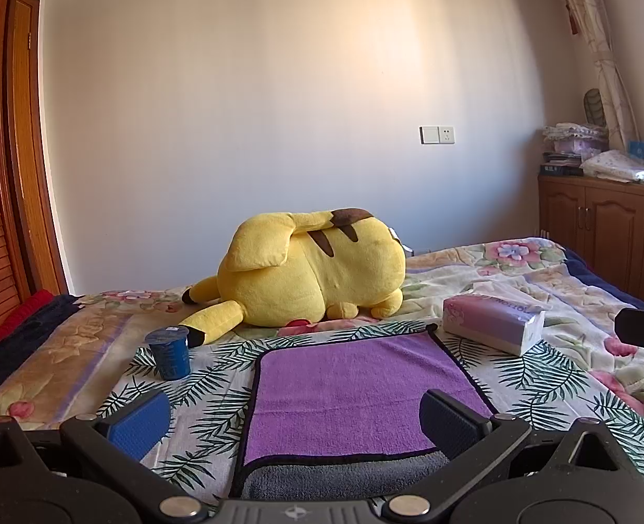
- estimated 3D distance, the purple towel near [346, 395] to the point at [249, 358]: 0.190 m
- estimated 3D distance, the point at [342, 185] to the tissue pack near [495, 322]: 1.311 m
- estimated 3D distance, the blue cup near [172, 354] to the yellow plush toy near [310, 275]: 0.320 m
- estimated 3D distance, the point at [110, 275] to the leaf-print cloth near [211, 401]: 1.582 m
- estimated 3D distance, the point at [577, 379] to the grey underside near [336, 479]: 0.365 m
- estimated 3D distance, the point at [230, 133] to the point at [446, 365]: 1.490 m
